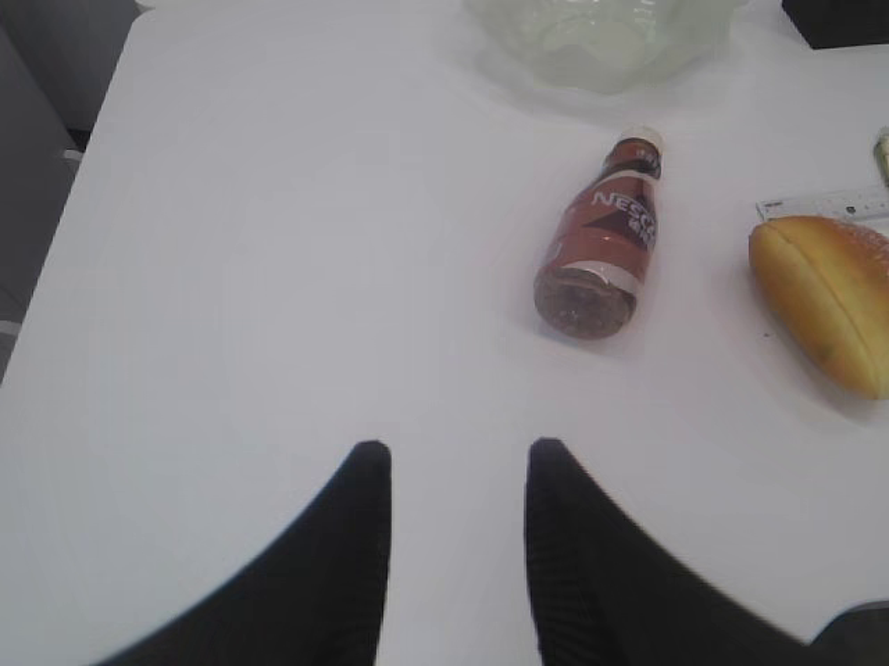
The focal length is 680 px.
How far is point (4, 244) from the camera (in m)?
1.120
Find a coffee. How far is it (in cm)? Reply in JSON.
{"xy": [602, 235], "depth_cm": 38.2}
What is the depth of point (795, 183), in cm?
48.4
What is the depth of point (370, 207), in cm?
48.7
